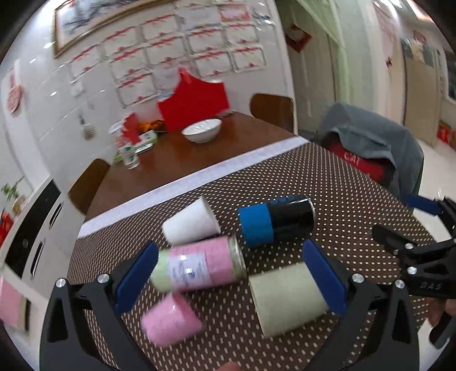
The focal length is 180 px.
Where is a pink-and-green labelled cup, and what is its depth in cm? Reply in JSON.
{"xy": [199, 263], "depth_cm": 20.8}
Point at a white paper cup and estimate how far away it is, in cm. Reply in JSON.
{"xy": [191, 224], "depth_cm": 27.4}
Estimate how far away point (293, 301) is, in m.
0.138
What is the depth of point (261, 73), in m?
1.113
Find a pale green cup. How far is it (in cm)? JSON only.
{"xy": [285, 302], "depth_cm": 13.8}
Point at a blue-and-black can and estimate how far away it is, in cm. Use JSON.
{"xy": [278, 219], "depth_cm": 24.1}
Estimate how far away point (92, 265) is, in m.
0.303
